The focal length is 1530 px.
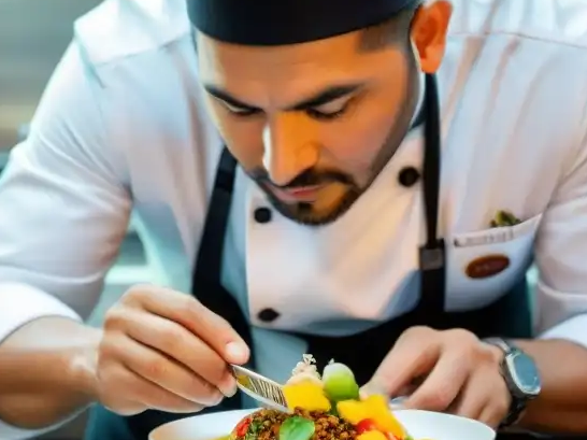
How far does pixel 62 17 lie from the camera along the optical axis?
3369 millimetres

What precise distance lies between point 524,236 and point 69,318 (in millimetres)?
648

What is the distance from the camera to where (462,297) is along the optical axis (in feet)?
7.17

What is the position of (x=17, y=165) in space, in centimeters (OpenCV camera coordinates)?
(-39, -8, 216)

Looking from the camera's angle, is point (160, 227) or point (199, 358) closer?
point (199, 358)

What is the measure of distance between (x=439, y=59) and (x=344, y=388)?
54 cm

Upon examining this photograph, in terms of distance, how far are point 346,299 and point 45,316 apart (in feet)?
1.38

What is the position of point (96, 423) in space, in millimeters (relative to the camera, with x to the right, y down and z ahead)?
(-297, 306, 2285)

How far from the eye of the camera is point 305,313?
2144 millimetres

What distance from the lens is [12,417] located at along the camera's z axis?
2018 mm

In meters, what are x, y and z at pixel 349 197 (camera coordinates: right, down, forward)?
(0.07, -0.03, 1.90)

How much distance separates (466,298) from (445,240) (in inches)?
3.9

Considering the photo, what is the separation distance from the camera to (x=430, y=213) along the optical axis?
213 centimetres

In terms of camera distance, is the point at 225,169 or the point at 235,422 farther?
the point at 225,169

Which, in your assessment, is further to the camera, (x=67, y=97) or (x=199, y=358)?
(x=67, y=97)

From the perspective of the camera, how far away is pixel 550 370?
1961 mm

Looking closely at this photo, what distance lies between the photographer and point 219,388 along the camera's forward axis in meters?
1.65

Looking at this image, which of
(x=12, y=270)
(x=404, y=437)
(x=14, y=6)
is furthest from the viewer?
(x=14, y=6)

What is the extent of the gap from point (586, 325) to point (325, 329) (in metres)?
0.38

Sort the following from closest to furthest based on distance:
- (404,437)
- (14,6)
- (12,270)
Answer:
(404,437), (12,270), (14,6)

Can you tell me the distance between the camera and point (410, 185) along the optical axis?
83.4 inches

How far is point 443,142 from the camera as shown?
2.15 metres

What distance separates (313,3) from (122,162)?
22.1 inches
